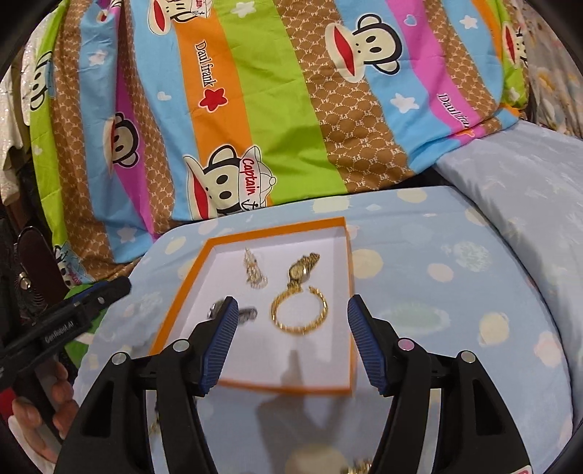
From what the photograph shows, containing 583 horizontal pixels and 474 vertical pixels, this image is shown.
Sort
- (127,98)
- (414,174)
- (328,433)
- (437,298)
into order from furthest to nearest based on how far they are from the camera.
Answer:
(127,98) → (414,174) → (437,298) → (328,433)

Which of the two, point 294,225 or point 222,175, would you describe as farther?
point 222,175

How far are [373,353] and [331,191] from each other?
0.392 metres

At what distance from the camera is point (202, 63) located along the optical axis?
0.395 metres

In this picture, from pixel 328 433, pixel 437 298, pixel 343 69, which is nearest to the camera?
pixel 328 433

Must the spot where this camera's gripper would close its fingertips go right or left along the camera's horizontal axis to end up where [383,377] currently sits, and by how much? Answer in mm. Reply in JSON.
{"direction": "right", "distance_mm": 27}

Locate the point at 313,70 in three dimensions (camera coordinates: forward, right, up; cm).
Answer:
(39.0, 4.6, 38.6)

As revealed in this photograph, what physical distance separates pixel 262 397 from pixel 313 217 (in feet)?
0.869

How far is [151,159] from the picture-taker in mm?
526

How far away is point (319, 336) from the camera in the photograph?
0.654ft

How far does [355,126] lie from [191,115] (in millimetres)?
373

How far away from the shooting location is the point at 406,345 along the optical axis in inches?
2.60

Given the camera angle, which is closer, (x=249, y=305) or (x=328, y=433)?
(x=328, y=433)

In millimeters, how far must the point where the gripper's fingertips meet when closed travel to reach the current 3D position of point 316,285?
121

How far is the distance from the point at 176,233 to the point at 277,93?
1.261 ft

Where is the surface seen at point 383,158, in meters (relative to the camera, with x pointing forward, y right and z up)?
(0.367, 0.164, 0.159)

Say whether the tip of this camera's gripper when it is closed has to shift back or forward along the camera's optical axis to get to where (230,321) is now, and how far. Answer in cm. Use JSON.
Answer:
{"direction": "back", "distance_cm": 3.3}

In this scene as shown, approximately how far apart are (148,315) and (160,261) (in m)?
0.133

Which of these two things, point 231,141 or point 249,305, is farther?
point 231,141

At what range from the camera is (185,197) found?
50.0cm

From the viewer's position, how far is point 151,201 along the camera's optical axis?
1.798 ft

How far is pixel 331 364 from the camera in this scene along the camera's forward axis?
0.572 feet

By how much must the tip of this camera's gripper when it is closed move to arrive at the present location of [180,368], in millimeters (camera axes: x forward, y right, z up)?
(-70, -38, -4)

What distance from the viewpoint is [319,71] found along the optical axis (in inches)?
15.23

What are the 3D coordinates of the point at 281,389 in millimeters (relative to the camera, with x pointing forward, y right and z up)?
(143, -9, -106)

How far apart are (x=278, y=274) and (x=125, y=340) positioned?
10.33 inches

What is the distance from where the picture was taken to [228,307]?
9.9 centimetres
